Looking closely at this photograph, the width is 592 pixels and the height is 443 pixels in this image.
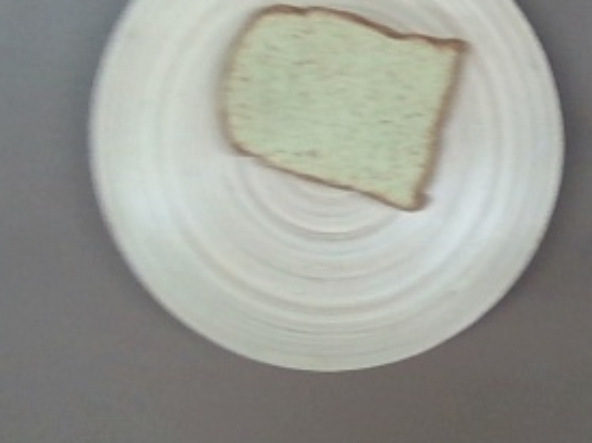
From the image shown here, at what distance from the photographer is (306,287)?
0.576 m

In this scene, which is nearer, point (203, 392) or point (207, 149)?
point (207, 149)

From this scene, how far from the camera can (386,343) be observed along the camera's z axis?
22.42 inches

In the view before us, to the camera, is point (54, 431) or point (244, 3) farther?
point (54, 431)

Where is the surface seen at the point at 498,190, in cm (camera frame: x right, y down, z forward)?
(13.4, -2.1, 53.7)

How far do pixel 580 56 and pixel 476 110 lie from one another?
8.8cm

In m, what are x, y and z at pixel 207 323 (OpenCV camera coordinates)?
(-0.057, 0.068, 0.577)

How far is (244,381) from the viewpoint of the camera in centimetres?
61.7

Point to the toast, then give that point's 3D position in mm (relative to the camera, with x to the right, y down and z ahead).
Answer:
(345,102), at (33, -77, 535)

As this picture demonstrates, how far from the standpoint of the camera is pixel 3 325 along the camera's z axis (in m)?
0.627

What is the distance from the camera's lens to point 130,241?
56.8 cm

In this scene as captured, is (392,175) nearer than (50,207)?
Yes

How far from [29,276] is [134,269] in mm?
95

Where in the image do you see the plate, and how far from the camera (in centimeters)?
(205, 250), 57.5 centimeters

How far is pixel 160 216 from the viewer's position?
57.0 centimetres

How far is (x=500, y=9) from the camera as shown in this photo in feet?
1.664

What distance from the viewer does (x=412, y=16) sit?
0.526 m

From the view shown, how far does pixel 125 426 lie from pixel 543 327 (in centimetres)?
30.9

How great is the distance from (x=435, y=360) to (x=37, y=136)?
31.8 centimetres
